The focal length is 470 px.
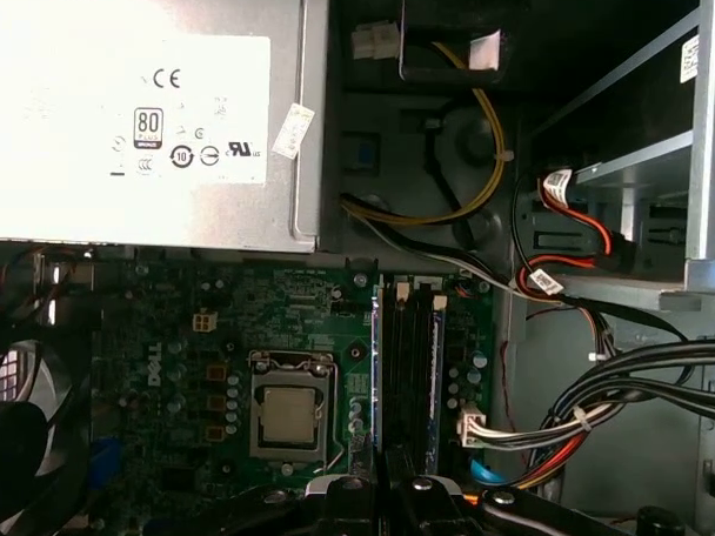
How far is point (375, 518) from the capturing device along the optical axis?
0.091 m

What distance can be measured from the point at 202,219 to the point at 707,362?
0.676ft

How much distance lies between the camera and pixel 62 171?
0.442ft

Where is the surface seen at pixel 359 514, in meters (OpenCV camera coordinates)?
(0.000, 0.048, 0.091)

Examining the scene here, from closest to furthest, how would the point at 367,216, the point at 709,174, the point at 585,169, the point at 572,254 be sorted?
the point at 709,174 < the point at 585,169 < the point at 367,216 < the point at 572,254

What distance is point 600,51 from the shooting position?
7.41 inches

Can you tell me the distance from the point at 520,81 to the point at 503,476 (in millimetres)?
218

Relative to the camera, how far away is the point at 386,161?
0.286 m

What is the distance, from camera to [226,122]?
134 mm

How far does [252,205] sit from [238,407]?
7.10 inches

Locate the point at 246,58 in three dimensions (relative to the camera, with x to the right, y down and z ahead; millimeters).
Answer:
(-32, -61, 134)

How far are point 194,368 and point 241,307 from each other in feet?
0.155

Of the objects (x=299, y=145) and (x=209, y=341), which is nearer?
(x=299, y=145)

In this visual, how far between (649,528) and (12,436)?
32.5cm

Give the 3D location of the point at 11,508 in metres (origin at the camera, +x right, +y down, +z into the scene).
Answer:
(-0.141, 0.098, 0.185)

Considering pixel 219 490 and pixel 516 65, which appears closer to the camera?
pixel 516 65

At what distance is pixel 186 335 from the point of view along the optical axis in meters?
0.278

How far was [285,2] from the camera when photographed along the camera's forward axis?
0.437 feet

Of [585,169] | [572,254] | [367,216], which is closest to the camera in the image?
[585,169]

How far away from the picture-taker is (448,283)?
27.7cm

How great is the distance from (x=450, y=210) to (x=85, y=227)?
8.07 inches

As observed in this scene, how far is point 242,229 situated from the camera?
13.5 cm

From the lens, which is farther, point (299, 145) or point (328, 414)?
point (328, 414)
